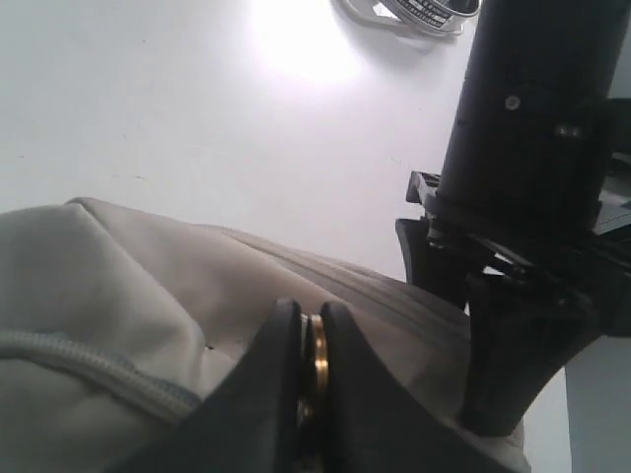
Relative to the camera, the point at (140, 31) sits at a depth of 427 mm.
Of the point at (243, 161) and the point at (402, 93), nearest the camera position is the point at (243, 161).
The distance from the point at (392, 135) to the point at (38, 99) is 361 mm.
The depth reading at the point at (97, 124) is 364 mm.
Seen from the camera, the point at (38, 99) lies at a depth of 348 mm.
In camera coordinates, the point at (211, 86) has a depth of 444 mm.
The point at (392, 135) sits 567 mm from the camera.
